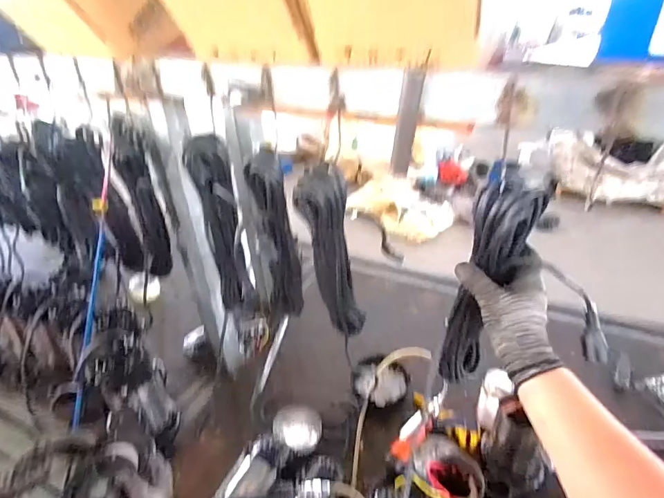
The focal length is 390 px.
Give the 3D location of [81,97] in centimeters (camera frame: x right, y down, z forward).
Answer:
(-50.0, -30.1, 78.8)

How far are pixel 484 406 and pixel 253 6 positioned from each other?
89.5 centimetres

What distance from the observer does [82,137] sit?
783 mm

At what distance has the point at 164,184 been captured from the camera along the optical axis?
0.795m

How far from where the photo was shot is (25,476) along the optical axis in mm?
587

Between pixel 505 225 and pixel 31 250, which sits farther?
pixel 31 250

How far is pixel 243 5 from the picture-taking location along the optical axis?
582mm

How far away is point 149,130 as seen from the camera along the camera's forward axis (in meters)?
0.756

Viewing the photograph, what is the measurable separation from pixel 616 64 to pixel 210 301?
2.768ft

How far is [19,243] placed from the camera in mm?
1150

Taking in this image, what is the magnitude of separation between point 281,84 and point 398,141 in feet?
0.731

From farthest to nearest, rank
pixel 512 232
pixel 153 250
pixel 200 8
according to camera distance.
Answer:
pixel 153 250
pixel 200 8
pixel 512 232

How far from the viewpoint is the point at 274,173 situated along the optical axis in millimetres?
575

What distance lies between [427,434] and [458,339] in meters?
0.399

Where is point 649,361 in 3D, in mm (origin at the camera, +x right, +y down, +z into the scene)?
(807, 285, 1002)

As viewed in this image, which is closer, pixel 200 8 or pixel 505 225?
pixel 505 225

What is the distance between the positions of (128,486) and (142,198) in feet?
1.615

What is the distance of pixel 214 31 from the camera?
60.3cm

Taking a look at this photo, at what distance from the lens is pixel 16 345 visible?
0.994m

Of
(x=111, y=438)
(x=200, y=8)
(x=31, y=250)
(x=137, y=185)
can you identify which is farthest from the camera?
(x=31, y=250)

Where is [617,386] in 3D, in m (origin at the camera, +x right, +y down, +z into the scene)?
(0.719, 0.348, 0.996)

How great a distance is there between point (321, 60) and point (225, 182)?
24.2 centimetres
